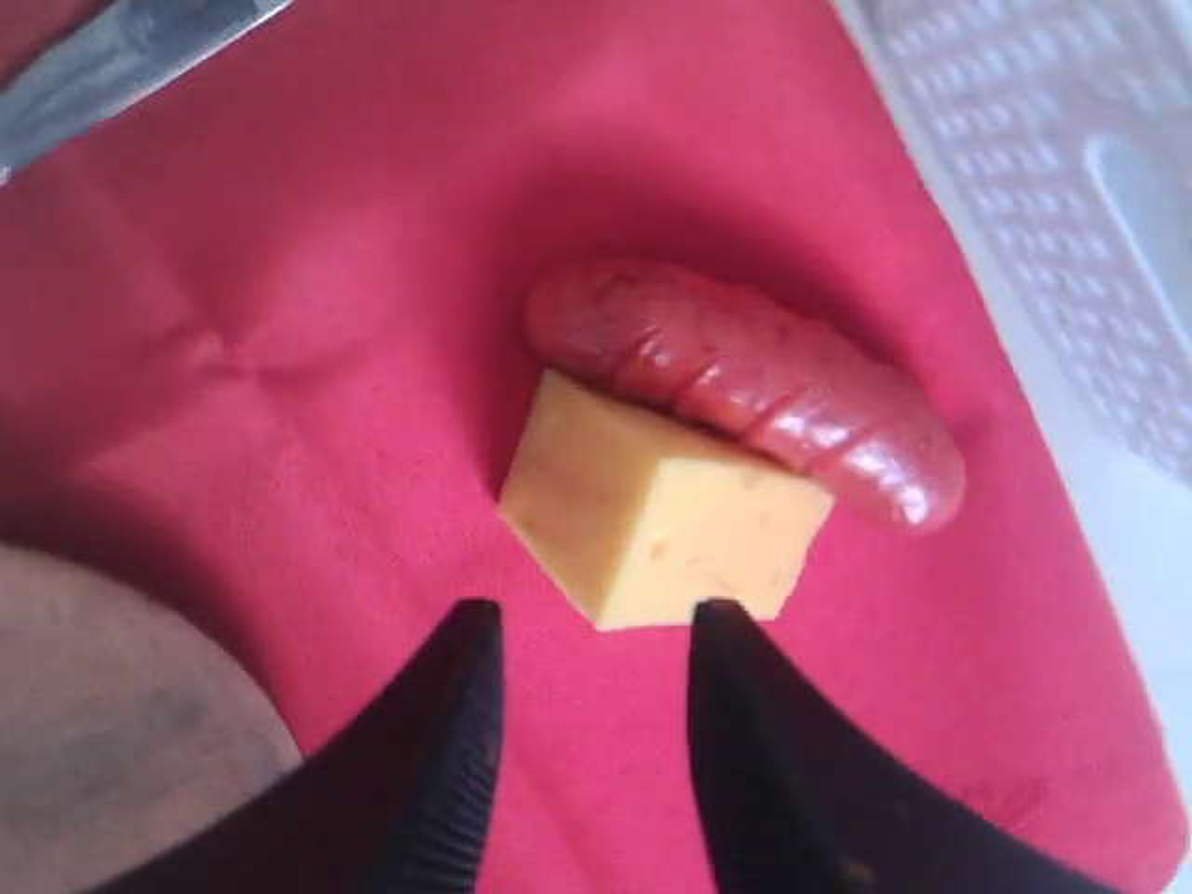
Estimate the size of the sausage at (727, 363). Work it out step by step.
True span ≈ 9.2 cm
Endpoints: (544, 278), (963, 472)
Span in pixels = √((963 - 544)² + (472 - 278)²) = 462 px
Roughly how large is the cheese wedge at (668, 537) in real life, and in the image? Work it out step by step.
True span ≈ 6.2 cm
Endpoints: (510, 473), (793, 588)
Span in pixels = √((793 - 510)² + (588 - 473)²) = 305 px
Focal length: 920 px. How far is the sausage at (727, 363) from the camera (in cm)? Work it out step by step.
Depth = focal length × true span / span in pixels = 920 × 9.2 / 462 = 18.3 cm
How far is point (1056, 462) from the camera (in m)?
0.213
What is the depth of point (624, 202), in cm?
18.1
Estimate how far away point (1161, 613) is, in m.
0.227
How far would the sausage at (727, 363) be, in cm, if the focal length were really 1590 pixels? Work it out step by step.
Depth = focal length × true span / span in pixels = 1590 × 9.2 / 462 = 31.7 cm
